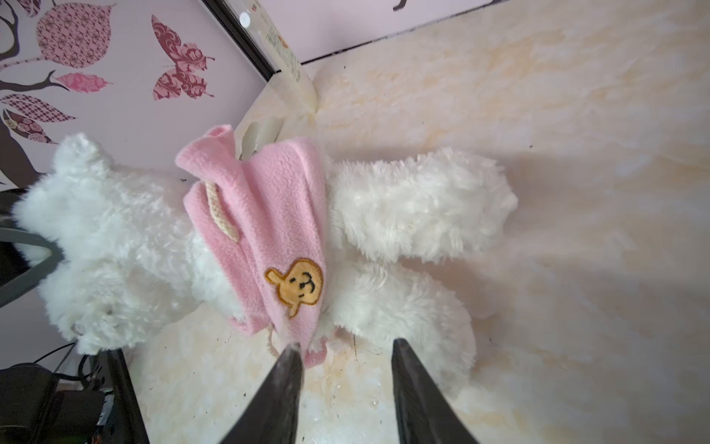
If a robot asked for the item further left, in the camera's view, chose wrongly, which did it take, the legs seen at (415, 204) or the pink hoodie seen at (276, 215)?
the legs
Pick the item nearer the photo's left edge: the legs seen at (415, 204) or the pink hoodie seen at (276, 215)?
the pink hoodie
